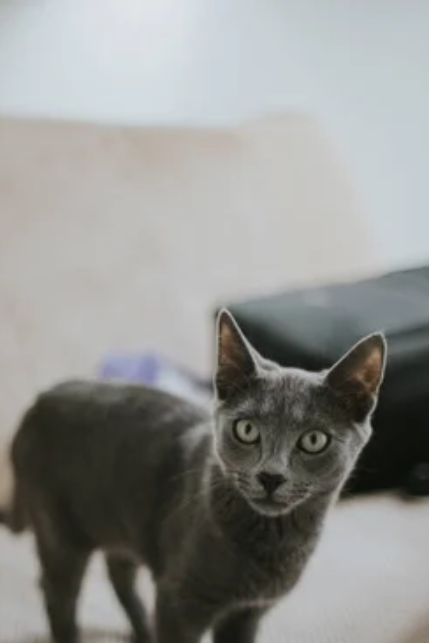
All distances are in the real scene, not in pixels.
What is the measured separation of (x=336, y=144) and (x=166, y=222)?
1.92ft

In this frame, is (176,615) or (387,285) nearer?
(176,615)

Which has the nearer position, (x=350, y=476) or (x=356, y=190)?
(x=350, y=476)

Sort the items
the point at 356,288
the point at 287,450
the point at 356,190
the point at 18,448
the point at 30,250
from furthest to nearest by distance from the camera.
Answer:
the point at 356,190, the point at 30,250, the point at 356,288, the point at 18,448, the point at 287,450

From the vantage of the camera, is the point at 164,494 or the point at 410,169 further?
the point at 410,169

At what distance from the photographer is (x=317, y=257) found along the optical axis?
1.45m

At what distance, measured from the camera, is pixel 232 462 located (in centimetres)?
57

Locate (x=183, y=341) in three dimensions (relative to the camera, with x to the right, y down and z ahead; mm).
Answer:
(-44, 29, 1260)

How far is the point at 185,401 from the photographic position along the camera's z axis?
2.53ft

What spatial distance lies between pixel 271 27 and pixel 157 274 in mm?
847

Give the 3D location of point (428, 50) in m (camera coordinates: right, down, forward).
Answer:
(0.44, -0.55, 1.86)

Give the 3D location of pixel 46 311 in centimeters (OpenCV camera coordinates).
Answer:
(-21, -1, 113)

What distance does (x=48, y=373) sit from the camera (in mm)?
1102

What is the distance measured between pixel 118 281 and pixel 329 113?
0.94 metres

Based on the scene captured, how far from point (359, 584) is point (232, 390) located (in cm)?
39

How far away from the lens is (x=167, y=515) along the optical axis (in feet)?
2.23

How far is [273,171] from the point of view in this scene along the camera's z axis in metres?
1.51

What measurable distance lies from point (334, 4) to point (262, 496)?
1.54m

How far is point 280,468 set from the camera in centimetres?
53

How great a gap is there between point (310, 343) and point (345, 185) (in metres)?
0.93

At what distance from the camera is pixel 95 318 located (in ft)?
3.85

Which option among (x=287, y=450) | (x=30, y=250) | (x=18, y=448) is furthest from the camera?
(x=30, y=250)

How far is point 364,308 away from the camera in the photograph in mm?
876
